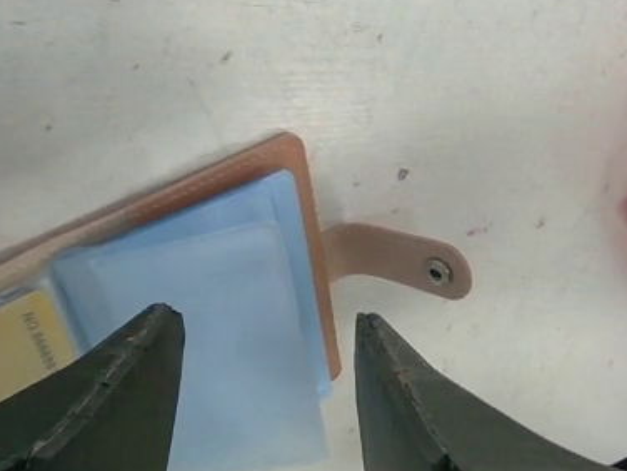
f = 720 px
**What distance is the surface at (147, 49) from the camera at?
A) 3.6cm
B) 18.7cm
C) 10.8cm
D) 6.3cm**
B) 18.7cm

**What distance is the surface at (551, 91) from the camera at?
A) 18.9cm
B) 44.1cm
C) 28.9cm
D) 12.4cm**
C) 28.9cm

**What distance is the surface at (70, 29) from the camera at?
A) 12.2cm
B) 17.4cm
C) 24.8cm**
B) 17.4cm

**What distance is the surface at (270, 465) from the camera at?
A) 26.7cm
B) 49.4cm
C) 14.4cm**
A) 26.7cm

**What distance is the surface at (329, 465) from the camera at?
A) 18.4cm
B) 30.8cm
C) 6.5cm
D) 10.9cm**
B) 30.8cm

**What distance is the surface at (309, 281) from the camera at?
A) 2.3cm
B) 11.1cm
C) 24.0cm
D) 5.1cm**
C) 24.0cm

